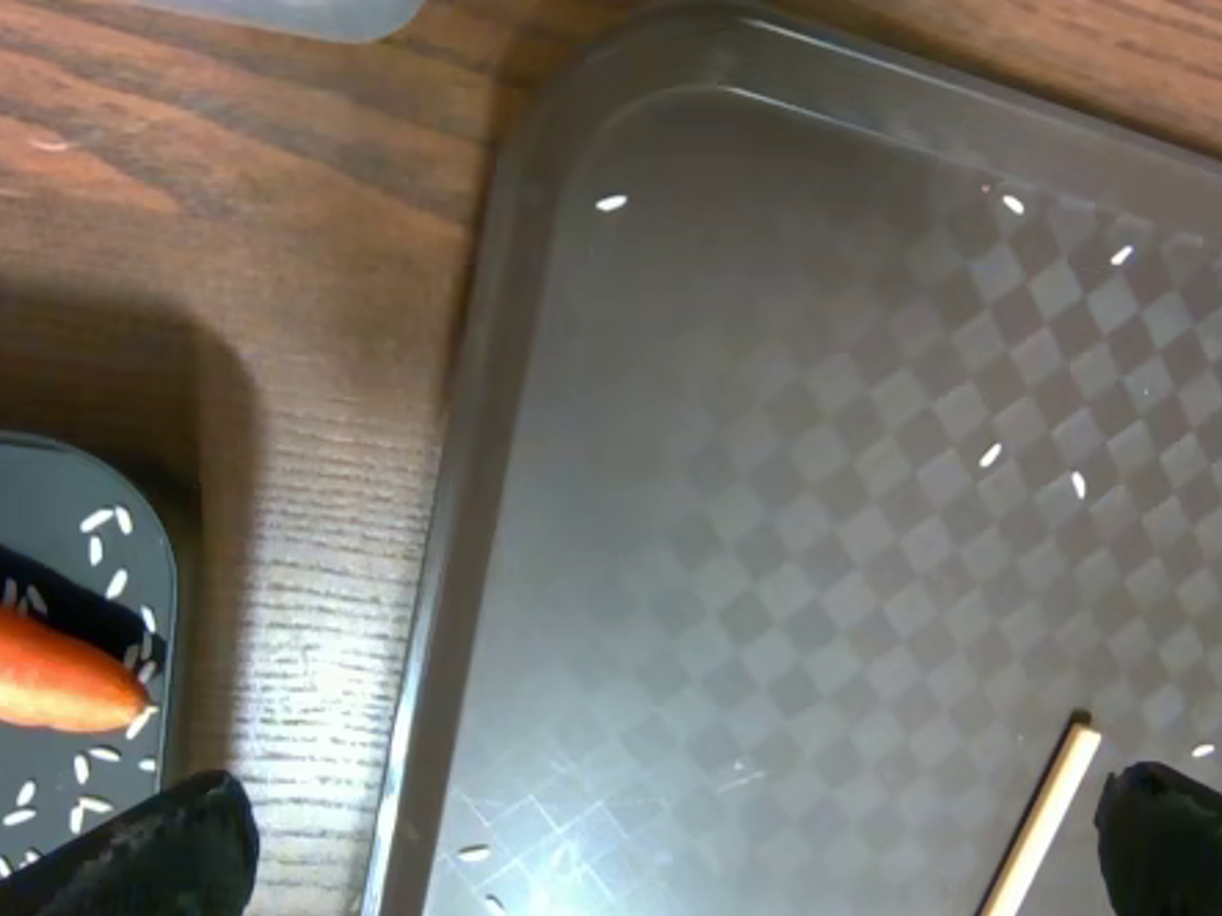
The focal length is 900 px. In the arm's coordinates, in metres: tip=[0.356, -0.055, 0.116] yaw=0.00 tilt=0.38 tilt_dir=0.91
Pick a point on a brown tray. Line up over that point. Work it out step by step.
Brown tray: at (928, 371)
Where the gripper would land: (553, 562)
Error right in the picture ≈ 0.093 m
Error up in the picture ≈ 0.045 m
Picture right, in the arm's axes = (cos(yaw), sin(yaw)) = (cos(0.00), sin(0.00)) = (1.000, 0.000)
Picture up, in the arm's axes = (-sin(yaw), cos(yaw)) = (0.000, 1.000)
Move = error right × picture right + error up × picture up = 0.093 × (1.000, 0.000) + 0.045 × (0.000, 1.000) = (0.093, 0.045) m
Target = tip + move = (0.356, -0.055) + (0.093, 0.045) = (0.449, -0.010) m
Length of the move = √(0.093² + 0.045²) = 0.103 m
Lined up to begin with (within 0.02 m)? 0.103 ≥ 0.02, so no
